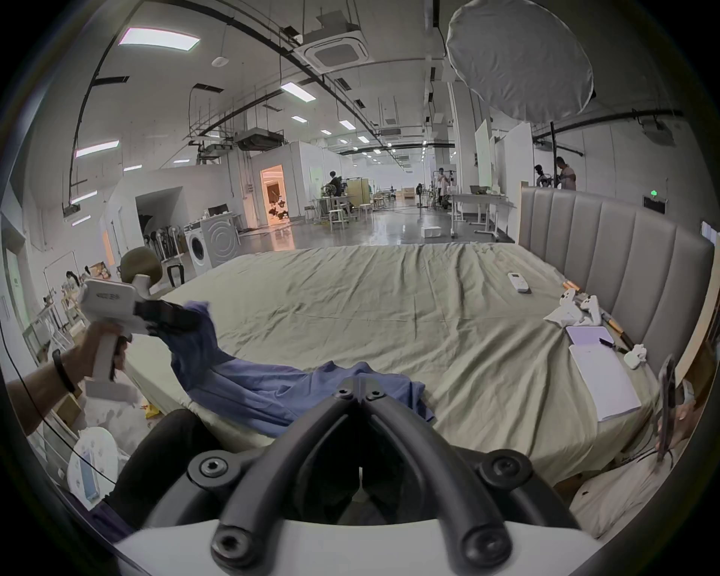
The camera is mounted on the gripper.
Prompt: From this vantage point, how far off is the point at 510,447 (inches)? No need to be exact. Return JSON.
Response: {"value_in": 8}

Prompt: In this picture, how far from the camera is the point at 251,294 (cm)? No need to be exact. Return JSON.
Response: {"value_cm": 76}

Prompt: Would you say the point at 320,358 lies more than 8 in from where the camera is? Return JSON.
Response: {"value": true}

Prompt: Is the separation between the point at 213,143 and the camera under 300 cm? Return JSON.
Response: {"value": false}

